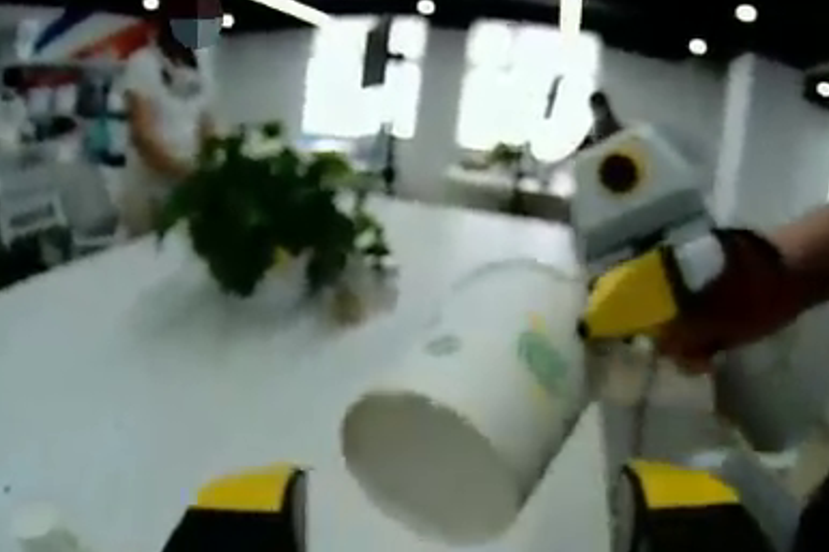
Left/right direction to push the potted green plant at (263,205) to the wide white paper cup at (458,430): right.
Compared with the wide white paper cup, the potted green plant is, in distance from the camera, farther.
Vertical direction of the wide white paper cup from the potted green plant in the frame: down
